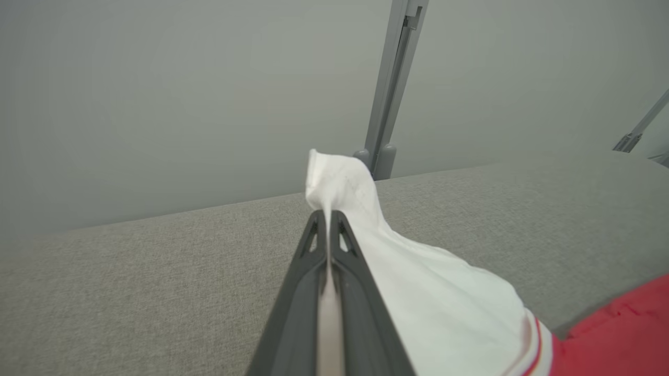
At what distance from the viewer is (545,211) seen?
273 mm

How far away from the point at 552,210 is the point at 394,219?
193mm

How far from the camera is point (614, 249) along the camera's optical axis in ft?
0.790

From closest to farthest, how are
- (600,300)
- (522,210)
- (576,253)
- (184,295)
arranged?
1. (184,295)
2. (600,300)
3. (576,253)
4. (522,210)

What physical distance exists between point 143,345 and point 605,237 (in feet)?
1.339

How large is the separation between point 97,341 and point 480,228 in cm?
28.9

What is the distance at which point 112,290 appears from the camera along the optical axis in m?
0.157

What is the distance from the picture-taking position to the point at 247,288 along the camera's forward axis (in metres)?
0.166

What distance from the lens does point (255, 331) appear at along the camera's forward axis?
14.6 centimetres

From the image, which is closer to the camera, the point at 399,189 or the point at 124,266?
the point at 124,266

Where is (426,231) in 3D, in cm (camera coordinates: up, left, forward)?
(-2.8, -8.0, 22.4)

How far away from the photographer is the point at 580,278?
7.97 inches

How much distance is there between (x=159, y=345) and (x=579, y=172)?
1.813ft

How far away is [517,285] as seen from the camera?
188 mm

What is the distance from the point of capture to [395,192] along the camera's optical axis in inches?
10.61

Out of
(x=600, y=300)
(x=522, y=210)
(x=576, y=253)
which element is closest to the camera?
(x=600, y=300)

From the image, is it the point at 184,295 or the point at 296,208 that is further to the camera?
the point at 296,208

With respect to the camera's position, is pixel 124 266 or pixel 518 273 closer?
pixel 124 266

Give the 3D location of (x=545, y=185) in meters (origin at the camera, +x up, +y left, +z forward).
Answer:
(0.019, -0.276, 0.327)

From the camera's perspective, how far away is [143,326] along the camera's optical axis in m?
0.142

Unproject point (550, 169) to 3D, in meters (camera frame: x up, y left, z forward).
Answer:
(0.045, -0.322, 0.374)

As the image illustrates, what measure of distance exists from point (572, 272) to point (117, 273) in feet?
1.142

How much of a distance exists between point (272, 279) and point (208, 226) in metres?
0.076
